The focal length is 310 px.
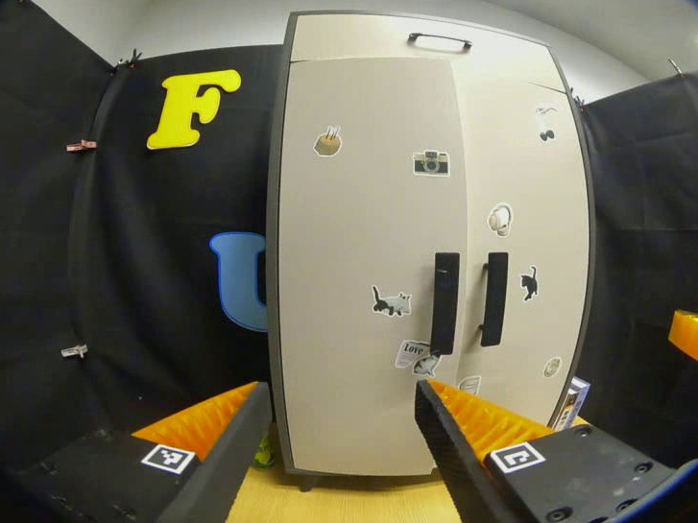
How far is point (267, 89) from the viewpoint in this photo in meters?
0.814

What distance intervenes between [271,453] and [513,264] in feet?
2.304

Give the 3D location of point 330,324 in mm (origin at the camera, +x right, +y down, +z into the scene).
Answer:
(-25, 101, 420)

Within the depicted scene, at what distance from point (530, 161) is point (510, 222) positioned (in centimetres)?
11.9

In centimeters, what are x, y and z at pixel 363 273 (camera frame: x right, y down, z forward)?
(2.0, 1.9, 41.5)

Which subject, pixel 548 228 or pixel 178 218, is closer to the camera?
pixel 548 228

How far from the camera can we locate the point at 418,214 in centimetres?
40.7

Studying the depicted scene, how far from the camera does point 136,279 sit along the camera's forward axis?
0.768 m

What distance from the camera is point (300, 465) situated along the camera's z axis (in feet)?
1.490

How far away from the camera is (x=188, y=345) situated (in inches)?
32.42

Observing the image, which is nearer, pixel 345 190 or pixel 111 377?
pixel 345 190

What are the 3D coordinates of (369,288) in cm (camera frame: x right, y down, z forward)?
(2.8, 4.2, 41.6)

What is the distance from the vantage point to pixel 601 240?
66.5 cm

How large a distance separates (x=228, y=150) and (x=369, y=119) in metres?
0.599

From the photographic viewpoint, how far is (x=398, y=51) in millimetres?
395

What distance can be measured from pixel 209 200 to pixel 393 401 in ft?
2.529

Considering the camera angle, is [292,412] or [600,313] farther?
[600,313]

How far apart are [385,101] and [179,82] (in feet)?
2.809

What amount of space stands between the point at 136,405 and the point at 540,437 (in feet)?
3.698

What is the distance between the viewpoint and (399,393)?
1.418 ft

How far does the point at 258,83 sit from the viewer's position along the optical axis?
0.807 m
